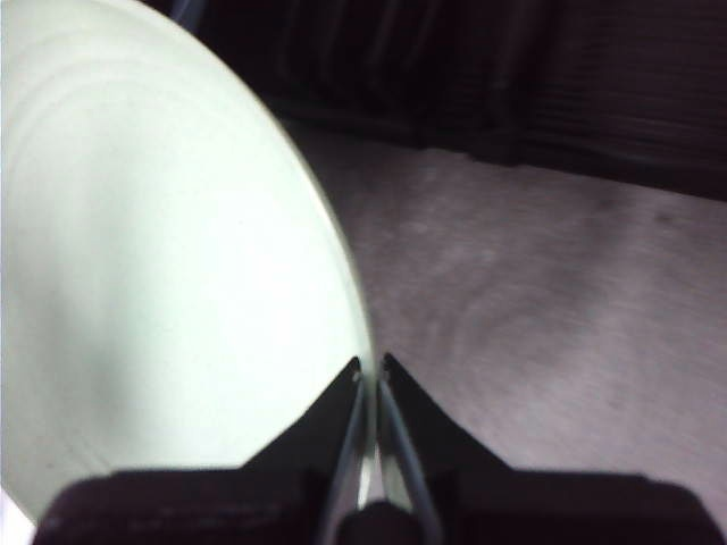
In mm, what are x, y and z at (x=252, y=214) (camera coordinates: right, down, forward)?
(-33, -16, 143)

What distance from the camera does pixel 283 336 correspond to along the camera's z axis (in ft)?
0.496

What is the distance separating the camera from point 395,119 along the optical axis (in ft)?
0.817

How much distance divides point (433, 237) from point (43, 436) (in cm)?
19.0

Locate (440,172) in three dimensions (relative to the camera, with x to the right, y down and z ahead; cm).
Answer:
(3.6, -5.2, 26.9)

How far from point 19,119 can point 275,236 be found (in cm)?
10.1

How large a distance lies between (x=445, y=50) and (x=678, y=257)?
14.3 cm

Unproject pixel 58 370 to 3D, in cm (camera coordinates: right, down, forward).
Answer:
(-12.0, 3.8, 19.6)

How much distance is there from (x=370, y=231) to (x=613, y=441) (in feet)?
0.513

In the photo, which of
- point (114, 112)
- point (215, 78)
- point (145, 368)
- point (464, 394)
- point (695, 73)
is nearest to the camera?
point (215, 78)

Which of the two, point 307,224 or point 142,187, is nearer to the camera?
point 307,224

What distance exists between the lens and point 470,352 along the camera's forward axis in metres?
0.257

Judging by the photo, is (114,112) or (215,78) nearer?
(215,78)

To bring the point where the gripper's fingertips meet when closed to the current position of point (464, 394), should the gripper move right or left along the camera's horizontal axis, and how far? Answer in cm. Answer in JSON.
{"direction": "right", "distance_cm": 4.6}

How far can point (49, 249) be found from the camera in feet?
0.614

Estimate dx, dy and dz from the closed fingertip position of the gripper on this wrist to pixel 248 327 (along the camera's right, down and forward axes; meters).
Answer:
(-0.038, -0.008, 0.025)

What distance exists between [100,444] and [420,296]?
15.8 cm

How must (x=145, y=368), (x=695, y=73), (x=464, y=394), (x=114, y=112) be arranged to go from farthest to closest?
(x=464, y=394) > (x=695, y=73) > (x=145, y=368) > (x=114, y=112)

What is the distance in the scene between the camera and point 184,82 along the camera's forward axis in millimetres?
137

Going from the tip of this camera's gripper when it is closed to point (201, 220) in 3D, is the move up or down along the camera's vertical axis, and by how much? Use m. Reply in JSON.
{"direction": "up", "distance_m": 0.041}

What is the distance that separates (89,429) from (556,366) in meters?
0.198

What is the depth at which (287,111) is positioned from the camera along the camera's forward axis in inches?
11.52

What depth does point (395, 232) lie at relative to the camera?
279mm

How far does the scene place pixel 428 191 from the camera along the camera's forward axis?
27.1 cm

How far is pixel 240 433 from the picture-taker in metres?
0.169

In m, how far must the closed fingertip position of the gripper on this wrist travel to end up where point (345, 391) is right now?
0.026
